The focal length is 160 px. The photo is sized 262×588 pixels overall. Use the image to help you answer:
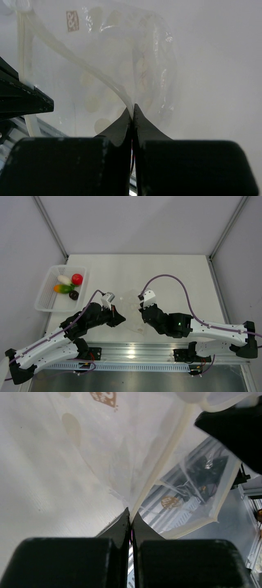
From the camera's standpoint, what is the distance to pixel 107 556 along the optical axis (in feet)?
0.121

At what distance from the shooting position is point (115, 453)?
0.371 metres

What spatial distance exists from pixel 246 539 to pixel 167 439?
67.3cm

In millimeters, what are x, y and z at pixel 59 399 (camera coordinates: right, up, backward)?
(-141, 178, -306)

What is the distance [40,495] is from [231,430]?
0.977 feet

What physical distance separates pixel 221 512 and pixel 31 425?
640 millimetres

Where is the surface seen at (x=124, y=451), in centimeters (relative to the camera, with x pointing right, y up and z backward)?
(-1.9, 9.5, -38.4)

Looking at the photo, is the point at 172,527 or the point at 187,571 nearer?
the point at 187,571

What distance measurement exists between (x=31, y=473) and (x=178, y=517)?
0.375 metres

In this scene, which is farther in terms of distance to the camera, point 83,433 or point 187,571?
point 83,433

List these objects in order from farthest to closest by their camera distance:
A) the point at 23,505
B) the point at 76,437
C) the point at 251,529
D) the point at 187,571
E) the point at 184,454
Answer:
1. the point at 251,529
2. the point at 184,454
3. the point at 76,437
4. the point at 23,505
5. the point at 187,571

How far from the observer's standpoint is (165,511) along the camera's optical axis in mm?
433

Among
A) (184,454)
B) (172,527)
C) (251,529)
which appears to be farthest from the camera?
(251,529)

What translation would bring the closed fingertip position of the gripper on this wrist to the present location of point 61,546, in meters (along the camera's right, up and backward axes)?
(-0.013, 0.006, 0.116)

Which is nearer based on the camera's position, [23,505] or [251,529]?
[23,505]

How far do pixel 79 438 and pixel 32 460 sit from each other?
9.9 cm

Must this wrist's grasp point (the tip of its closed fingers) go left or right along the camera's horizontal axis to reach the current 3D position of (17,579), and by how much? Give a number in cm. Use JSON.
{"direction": "left", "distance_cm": 2.0}

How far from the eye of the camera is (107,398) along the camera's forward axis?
371 mm

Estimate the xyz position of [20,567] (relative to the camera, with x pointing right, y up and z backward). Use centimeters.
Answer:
(-2.2, -1.5, -3.1)

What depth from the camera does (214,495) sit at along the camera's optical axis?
587 millimetres

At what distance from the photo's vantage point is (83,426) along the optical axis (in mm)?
334

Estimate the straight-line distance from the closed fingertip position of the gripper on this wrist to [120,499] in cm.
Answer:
21.2

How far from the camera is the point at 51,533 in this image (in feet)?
0.894

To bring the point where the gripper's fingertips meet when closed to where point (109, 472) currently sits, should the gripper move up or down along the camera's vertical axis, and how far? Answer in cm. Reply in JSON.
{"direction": "up", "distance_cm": 5.9}

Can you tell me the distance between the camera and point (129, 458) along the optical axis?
0.390 metres

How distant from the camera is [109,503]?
342 mm

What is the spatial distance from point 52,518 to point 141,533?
9.43 inches
